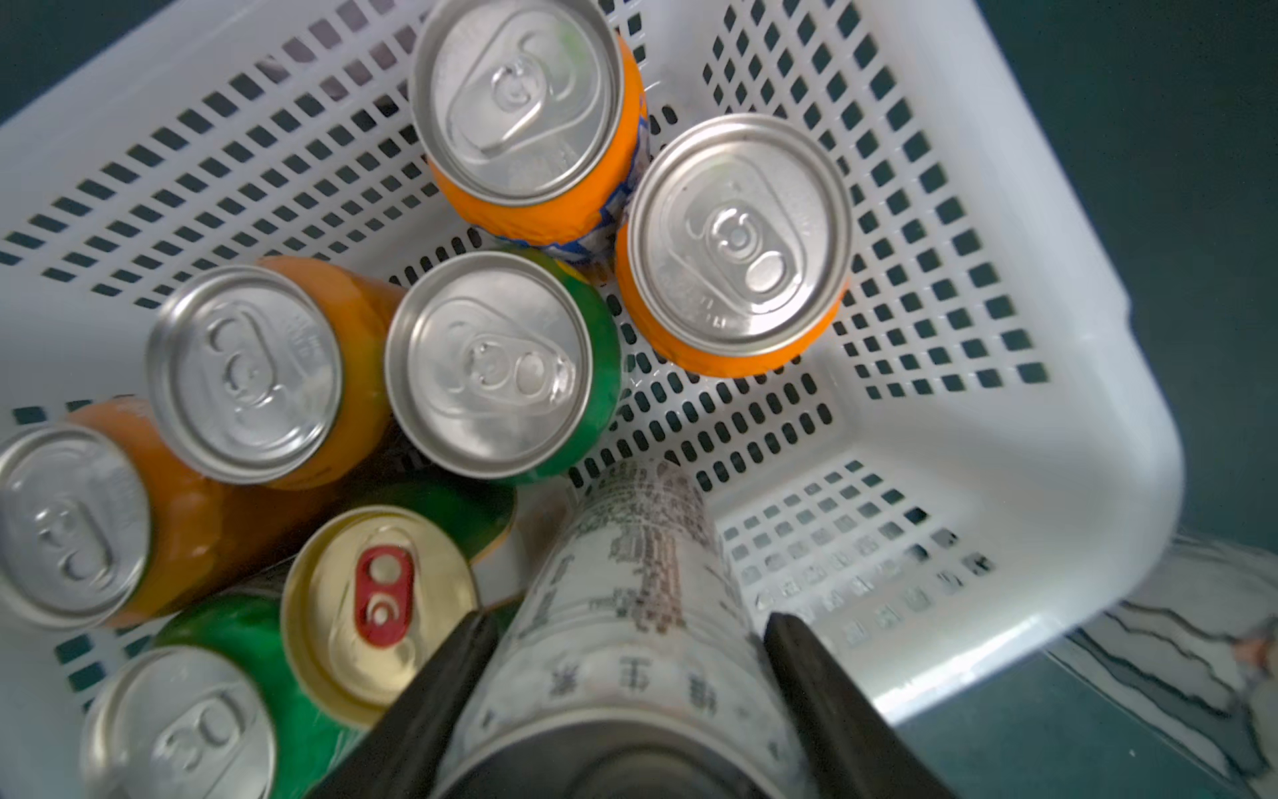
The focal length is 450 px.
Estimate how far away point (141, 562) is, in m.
0.119
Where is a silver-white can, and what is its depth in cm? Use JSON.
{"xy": [628, 689], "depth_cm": 5.8}
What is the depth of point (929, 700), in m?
0.121
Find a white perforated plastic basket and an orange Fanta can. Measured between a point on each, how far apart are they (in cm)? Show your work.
White perforated plastic basket: pixel (938, 478), depth ≈ 16.7 cm
Orange Fanta can: pixel (526, 84), depth ≈ 11.1 cm
Difference across the image ≈ 17.4 cm
Depth difference = 16.7 - 11.1 = 5.6 cm
Straight-line distance = √(difference across the image² + depth difference²) = √(17.4² + 5.6²) = 18.3 cm
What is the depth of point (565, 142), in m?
0.112
